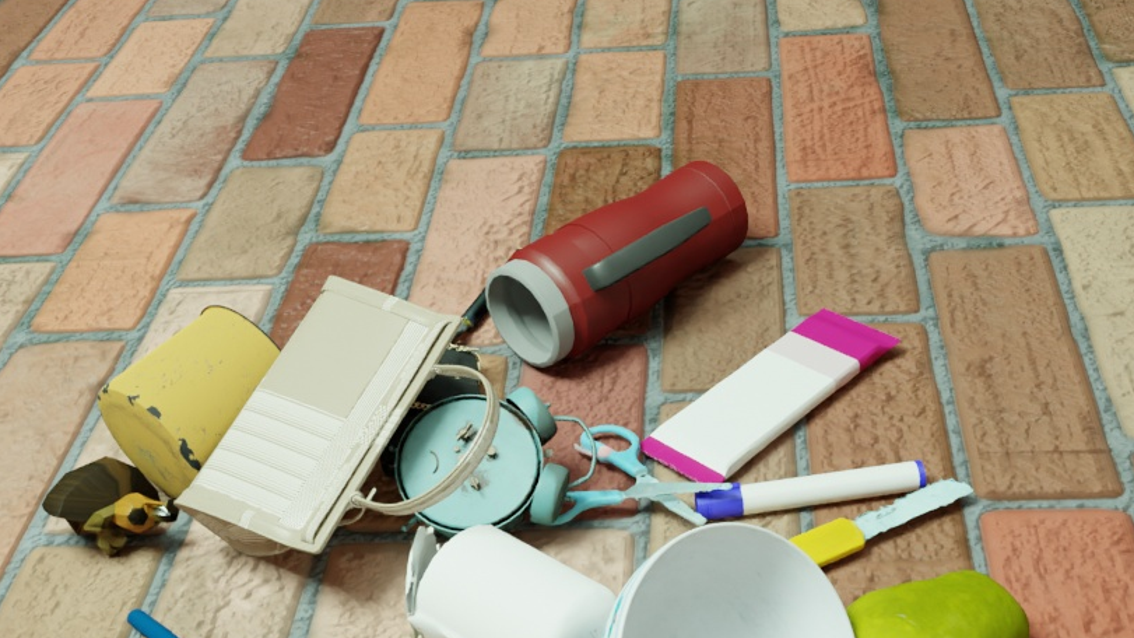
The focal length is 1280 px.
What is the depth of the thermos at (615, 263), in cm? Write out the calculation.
Edge pixels: (498, 331), (737, 187)
Physical size across the view ~ 20.2 cm
Apparent size = sqrt((737 - 498)**2 + (331 - 187)**2) = 279 px
Distance from the camera = focal length * physical size / apparent size = 1280 * 20.2 / 279 = 92.7 cm
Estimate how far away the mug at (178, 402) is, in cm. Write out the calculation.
Edge pixels: (249, 319), (129, 460)
Physical size across the view ~ 12.2 cm
Apparent size = sqrt((249 - 129)**2 + (460 - 319)**2) = 185 px
Distance from the camera = focal length * physical size / apparent size = 1280 * 12.2 / 185 = 84.4 cm
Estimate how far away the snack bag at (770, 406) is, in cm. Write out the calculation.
Edge pixels: (671, 469), (859, 322)
Physical size across the view ~ 16.1 cm
Apparent size = sqrt((859 - 671)**2 + (469 - 322)**2) = 239 px
Distance from the camera = focal length * physical size / apparent size = 1280 * 16.1 / 239 = 86.2 cm
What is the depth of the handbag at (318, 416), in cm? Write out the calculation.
Edge pixels: (425, 307), (254, 556)
Physical size across the view ~ 17.6 cm
Apparent size = sqrt((425 - 254)**2 + (556 - 307)**2) = 302 px
Distance from the camera = focal length * physical size / apparent size = 1280 * 17.6 / 302 = 74.6 cm
